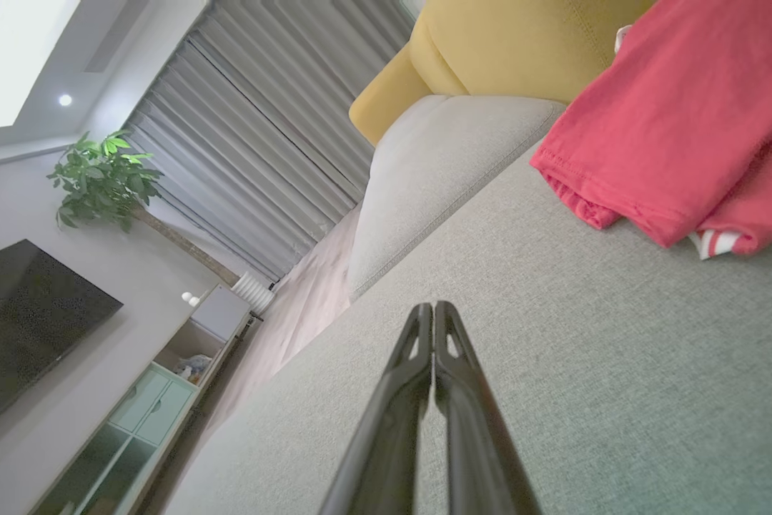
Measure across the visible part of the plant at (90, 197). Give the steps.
True size ≈ 73.3 cm
Endpoints: (67, 224), (130, 153)
Apparent size = √((130 − 67)² + (224 − 153)²) = 95 px
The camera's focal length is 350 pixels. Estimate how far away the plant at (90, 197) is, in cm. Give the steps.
Depth = focal length × true size ÷ apparent size = 350 × 73.3 ÷ 95 = 270.1 cm
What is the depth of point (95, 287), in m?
2.323
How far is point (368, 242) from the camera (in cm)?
74.4
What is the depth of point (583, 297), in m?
0.203
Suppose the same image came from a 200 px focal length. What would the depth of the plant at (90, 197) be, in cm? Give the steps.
Depth = focal length × true size ÷ apparent size = 200 × 73.3 ÷ 95 = 154.3 cm
